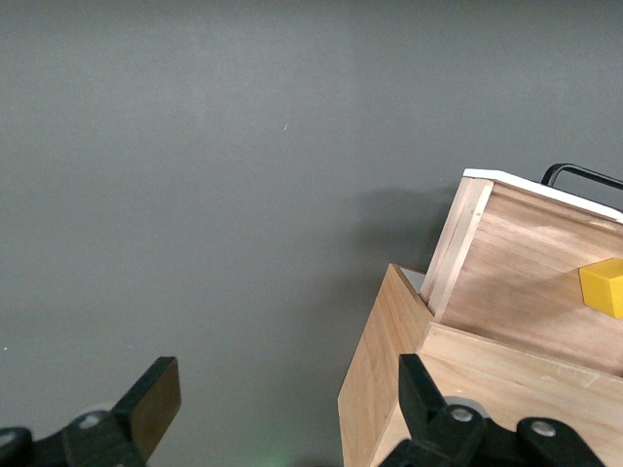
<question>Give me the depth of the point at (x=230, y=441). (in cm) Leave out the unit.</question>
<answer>66.8</answer>
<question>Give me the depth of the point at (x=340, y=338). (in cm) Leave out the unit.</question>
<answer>61.6</answer>
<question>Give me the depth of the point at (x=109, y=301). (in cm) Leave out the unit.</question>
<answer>59.9</answer>
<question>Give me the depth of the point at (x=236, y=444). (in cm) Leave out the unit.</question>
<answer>66.9</answer>
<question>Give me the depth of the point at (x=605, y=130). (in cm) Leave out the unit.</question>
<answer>53.5</answer>
